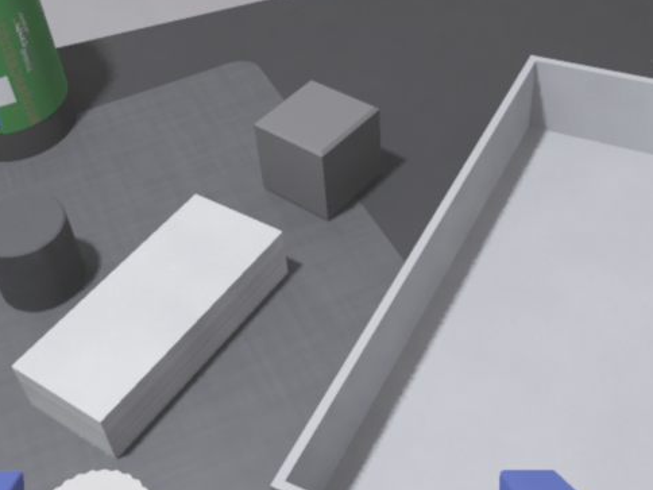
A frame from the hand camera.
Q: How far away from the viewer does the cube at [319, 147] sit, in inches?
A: Approximately 13.1in
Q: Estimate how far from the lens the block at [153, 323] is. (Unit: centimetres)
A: Approximately 29.6cm
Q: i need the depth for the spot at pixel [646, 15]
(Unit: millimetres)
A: Approximately 434mm
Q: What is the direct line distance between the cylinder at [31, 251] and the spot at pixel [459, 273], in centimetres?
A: Approximately 14.8cm
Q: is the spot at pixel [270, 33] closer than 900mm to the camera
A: Yes
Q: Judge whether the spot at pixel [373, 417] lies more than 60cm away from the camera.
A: No
